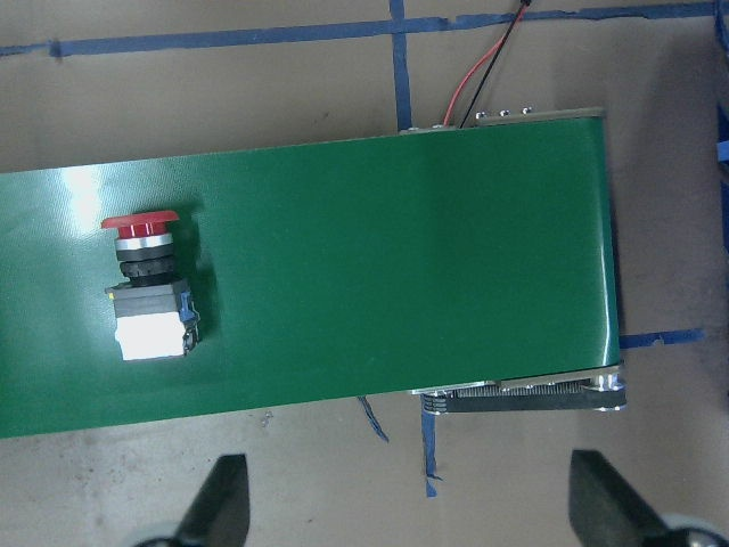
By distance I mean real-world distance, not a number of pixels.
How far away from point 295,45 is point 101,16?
0.132m

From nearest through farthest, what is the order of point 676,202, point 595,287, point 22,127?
point 595,287 < point 22,127 < point 676,202

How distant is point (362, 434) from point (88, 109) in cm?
29.9

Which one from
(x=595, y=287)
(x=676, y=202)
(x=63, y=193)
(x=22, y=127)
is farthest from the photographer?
(x=676, y=202)

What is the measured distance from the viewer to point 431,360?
317 mm

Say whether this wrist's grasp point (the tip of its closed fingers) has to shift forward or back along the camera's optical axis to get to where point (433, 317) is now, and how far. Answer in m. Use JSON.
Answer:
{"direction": "forward", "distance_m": 0.157}

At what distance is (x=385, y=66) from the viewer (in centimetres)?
37.2

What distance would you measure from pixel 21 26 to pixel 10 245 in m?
0.165

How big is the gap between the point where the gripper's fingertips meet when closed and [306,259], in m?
0.171

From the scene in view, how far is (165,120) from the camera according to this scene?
0.366 meters

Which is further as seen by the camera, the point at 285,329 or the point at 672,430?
the point at 672,430

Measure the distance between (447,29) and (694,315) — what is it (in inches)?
11.02

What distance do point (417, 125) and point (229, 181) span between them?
14.5 cm

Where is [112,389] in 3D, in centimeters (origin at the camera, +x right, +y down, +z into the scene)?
(-14.8, 6.7, 30.7)

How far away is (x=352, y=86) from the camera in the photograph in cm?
37.2

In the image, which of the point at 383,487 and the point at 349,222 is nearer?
the point at 349,222

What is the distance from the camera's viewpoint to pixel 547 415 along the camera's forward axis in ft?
1.304

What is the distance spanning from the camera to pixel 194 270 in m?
0.308

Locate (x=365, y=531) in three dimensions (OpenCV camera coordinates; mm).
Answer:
(-1, 192, 395)

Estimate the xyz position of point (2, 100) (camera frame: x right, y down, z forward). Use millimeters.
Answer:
(-248, -118, 358)

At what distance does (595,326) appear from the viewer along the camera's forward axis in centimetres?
32.2

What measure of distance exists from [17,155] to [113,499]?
0.827ft

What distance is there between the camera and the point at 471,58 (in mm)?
376

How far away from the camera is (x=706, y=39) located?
1.262 ft

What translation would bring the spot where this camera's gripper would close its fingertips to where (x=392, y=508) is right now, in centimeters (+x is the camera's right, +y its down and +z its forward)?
(0.7, 11.8, 23.5)

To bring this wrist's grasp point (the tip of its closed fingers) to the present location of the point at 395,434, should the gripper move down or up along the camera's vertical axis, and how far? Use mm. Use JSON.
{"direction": "down", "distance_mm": 62}

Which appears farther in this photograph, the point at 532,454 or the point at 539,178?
the point at 532,454
